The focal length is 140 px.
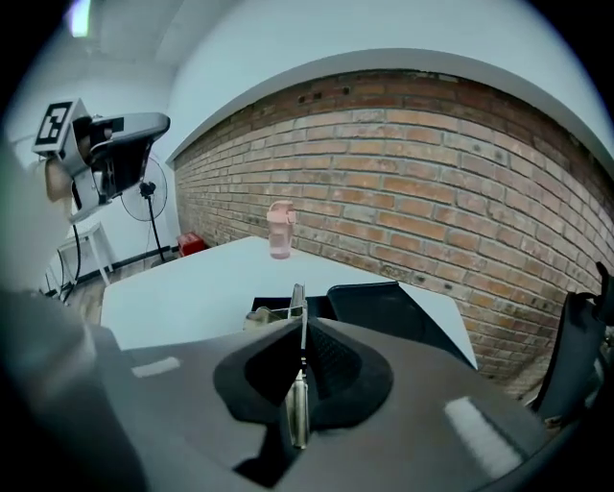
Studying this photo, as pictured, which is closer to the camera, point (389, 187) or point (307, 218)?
point (389, 187)

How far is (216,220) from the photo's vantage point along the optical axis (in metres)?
1.100

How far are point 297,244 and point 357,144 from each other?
48.7 centimetres

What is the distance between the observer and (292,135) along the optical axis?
21.64 inches

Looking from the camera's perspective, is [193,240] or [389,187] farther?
[193,240]

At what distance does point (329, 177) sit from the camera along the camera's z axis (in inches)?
20.64

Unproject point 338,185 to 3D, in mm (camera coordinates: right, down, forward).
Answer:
(117, -227, 516)

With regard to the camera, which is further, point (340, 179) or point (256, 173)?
point (256, 173)

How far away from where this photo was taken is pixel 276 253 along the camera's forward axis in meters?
0.481

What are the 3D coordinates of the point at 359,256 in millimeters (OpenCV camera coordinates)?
(204, 38, 548)

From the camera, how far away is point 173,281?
1.007 feet

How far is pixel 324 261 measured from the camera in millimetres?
489

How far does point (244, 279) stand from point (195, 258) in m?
0.230

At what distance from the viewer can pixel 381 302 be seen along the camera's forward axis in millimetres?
209

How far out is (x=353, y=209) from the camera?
512 mm

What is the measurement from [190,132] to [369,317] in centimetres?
157.1

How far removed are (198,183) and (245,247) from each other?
1195mm
